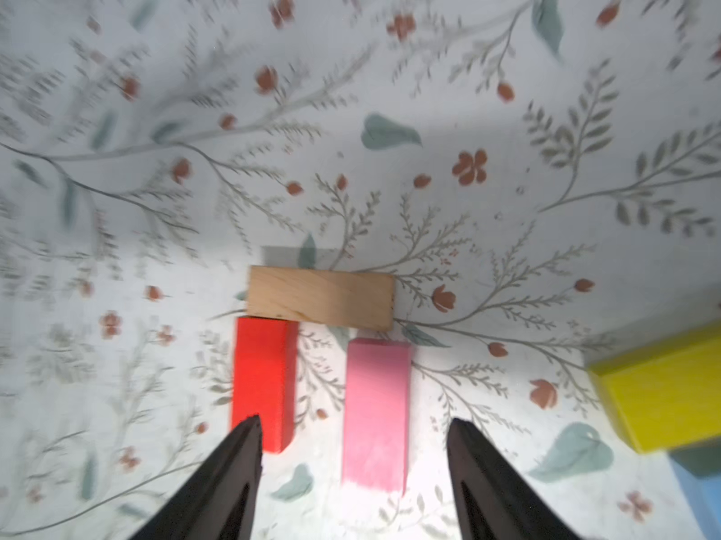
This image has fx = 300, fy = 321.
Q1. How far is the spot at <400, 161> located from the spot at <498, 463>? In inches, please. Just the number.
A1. 4.9

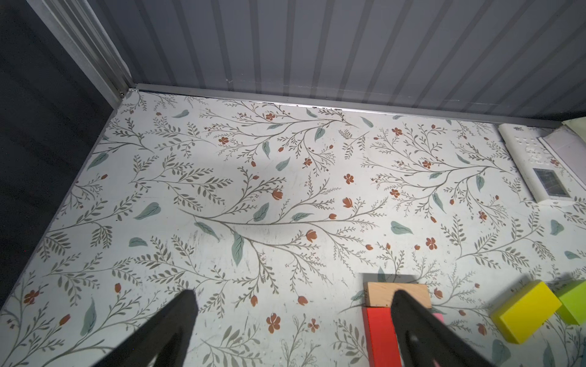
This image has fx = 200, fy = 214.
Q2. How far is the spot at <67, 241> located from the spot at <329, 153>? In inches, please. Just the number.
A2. 14.6

